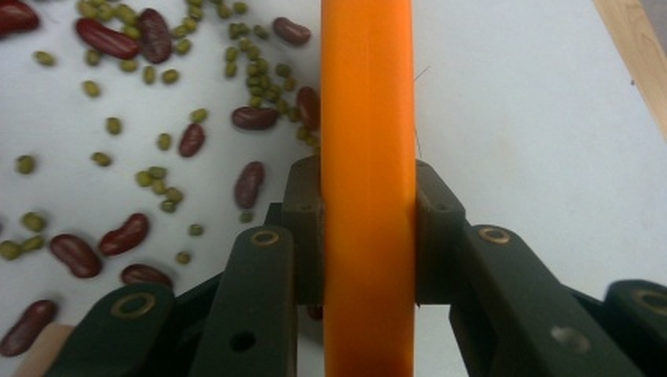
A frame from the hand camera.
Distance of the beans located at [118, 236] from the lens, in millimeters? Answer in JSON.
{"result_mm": 101}
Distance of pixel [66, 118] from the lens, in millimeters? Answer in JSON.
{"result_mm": 100}
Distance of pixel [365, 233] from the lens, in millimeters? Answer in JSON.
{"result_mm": 69}
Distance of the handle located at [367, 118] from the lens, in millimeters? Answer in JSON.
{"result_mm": 68}
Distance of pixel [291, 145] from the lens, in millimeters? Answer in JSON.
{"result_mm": 128}
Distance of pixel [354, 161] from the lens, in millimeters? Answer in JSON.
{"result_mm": 68}
